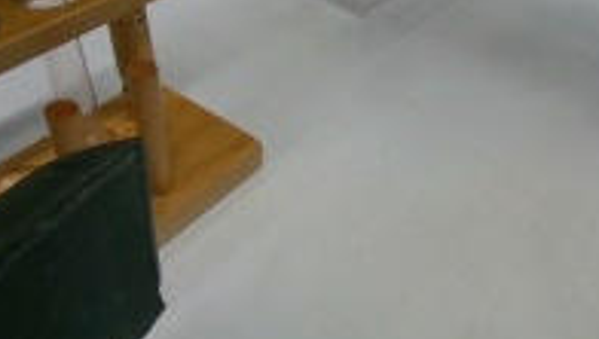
- Given the surface at x=389, y=209 and the surface at x=487, y=313, return the one closer to the camera. Tell me briefly.
- Looks like the surface at x=487, y=313.
- The surface at x=389, y=209 and the surface at x=545, y=102: distance, in mm? No need to be exact. Tell me briefly.
- 117 millimetres or so.
- How far back from the lens is the surface at x=591, y=267, in mm? No need to be exact. Tell me briefly.
- Depth: 257 millimetres.
- Estimate how far the surface at x=77, y=297 lies from the surface at x=487, y=313 in the physical scene. I need it in mm. No need to be exact. Tell me briefly.
- Estimated: 195 millimetres.
